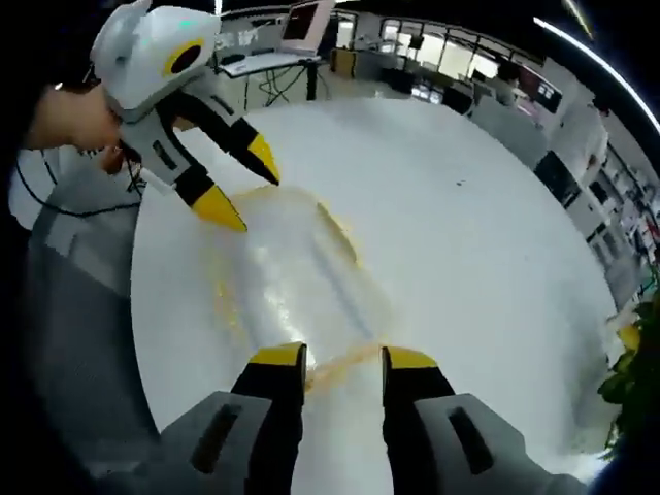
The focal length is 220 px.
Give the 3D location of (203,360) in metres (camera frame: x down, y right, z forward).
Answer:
(0.109, -0.135, 0.169)

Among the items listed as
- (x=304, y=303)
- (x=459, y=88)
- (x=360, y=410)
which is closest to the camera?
(x=360, y=410)

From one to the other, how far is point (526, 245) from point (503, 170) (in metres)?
0.316

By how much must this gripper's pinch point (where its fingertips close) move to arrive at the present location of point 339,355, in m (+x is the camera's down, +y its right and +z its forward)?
(0.045, -0.010, 0.067)

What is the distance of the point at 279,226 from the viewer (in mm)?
272

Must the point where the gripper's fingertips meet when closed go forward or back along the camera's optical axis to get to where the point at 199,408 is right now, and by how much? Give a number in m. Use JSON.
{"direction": "back", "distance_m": 0.083}

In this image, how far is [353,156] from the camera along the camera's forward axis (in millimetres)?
386

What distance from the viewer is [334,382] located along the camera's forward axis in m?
0.179

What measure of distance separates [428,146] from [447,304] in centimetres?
40.5

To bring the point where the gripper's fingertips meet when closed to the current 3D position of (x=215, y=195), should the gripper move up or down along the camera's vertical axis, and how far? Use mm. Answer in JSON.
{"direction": "up", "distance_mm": 95}

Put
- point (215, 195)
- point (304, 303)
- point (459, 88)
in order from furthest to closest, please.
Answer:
1. point (459, 88)
2. point (304, 303)
3. point (215, 195)

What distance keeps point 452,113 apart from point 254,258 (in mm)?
1004

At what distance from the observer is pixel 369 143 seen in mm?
424

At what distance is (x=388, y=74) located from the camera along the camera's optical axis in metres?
3.363

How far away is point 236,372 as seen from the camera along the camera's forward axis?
17.0 cm

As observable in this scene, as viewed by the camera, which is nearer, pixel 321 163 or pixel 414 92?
pixel 321 163

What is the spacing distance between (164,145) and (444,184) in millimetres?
431

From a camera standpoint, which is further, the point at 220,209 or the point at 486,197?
the point at 486,197

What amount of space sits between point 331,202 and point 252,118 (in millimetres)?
396

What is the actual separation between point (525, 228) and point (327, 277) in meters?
0.448

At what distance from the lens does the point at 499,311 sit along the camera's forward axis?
237mm

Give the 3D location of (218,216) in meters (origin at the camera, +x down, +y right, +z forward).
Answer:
(-0.026, -0.087, 0.140)

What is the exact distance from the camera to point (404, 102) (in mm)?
693

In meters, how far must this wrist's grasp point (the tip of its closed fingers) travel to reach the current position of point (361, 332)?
0.087

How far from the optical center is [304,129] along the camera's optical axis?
439 millimetres

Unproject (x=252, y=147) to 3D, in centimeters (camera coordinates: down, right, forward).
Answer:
(-8.5, -7.1, 15.6)

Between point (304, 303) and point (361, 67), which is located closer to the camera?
point (304, 303)
